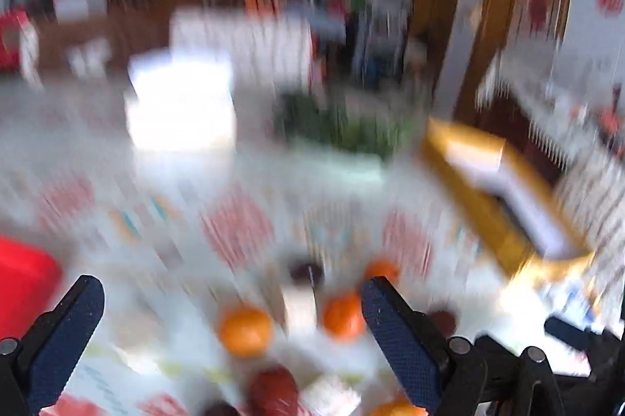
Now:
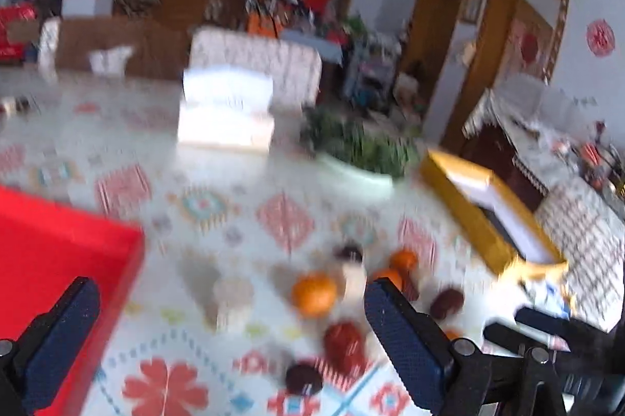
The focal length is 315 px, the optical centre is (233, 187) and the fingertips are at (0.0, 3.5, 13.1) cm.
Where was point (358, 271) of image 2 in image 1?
[307, 295]
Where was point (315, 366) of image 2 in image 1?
out of view
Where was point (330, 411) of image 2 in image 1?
out of view
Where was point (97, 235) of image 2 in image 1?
[24, 260]
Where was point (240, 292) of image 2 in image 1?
[162, 321]
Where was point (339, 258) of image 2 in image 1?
[291, 275]
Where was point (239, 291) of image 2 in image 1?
[161, 320]
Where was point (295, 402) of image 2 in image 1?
out of view
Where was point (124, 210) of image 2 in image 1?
[62, 228]
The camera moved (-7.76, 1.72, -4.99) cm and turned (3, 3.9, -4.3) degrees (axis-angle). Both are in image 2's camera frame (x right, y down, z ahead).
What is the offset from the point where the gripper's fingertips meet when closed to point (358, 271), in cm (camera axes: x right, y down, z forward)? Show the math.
In image 1: (307, 295)
Lens distortion: too large to triangulate
Depth ≈ 24.7 cm
Right of the camera ≈ 10.7 cm
Down from the camera ≈ 7.2 cm
From the fingertips = (right, down, depth) − fingertips = (10.7, 7.2, 24.7) − (0.0, 3.5, 13.1) = (10.7, 3.7, 11.6) cm
Between the fingers? no
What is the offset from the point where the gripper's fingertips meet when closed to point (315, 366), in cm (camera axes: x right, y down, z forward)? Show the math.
In image 1: out of view, so can't triangulate
Depth ≈ 18.2 cm
Right of the camera ≈ 5.5 cm
Down from the camera ≈ 12.1 cm
From the fingertips = (right, down, depth) − fingertips = (5.5, 12.1, 18.2) − (0.0, 3.5, 13.1) = (5.5, 8.6, 5.1) cm
Between the fingers? no
